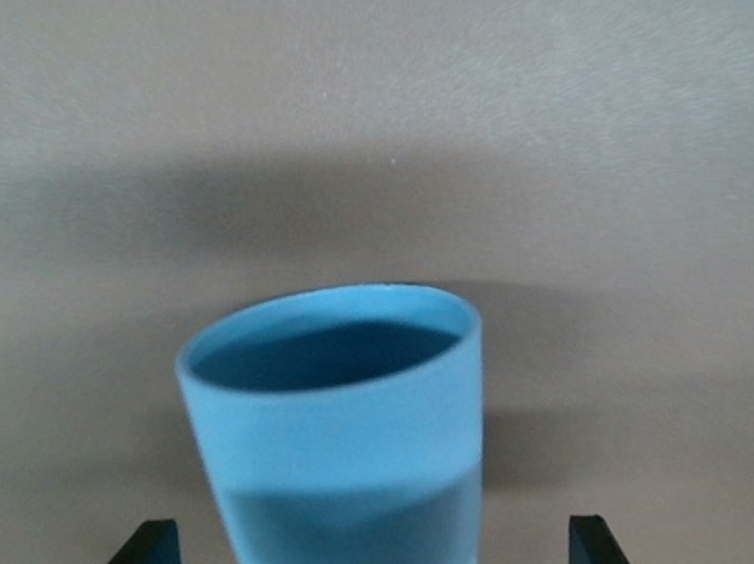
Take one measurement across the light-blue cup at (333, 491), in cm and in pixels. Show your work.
Real size ≈ 6.9 cm
Edges: (212, 491), (479, 491)
Apparent size = 479 − 212 = 267 px
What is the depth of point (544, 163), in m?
0.19
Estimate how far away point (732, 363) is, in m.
0.20
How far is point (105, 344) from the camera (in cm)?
20.7
